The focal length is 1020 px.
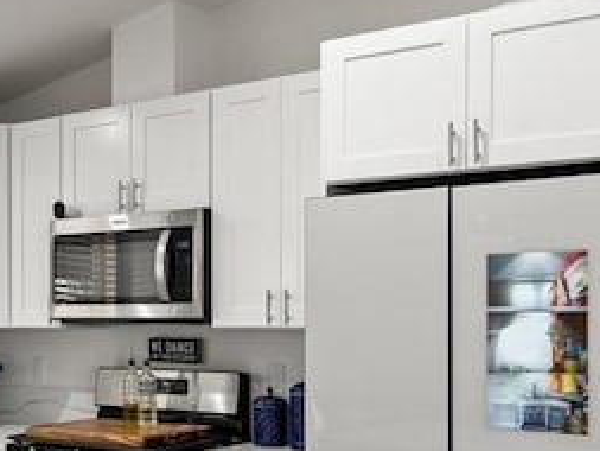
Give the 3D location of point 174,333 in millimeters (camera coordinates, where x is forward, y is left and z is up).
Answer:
(4280, 530, -457)

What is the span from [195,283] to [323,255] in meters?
0.82

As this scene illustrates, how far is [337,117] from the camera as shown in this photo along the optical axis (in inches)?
128

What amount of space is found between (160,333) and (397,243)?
1625 millimetres

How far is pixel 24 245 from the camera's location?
169 inches

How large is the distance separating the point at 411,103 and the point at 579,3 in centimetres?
51

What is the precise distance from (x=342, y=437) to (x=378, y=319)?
1.22 feet

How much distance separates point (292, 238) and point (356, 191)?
45 cm

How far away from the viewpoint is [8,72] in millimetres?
4558

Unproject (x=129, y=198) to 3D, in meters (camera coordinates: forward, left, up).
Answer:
(4.01, 0.68, 0.11)

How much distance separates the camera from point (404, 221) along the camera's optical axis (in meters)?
3.00

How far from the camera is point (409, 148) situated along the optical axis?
3143mm

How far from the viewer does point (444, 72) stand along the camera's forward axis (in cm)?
311

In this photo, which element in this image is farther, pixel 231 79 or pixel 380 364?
pixel 231 79

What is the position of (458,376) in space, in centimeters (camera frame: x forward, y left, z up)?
(288, -43, -42)

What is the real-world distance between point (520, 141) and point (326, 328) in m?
0.75

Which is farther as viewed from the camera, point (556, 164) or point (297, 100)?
point (297, 100)

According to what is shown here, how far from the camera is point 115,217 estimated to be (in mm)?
3959

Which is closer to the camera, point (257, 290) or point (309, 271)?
point (309, 271)

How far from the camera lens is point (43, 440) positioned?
12.1ft

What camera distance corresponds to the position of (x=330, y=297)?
3081 mm
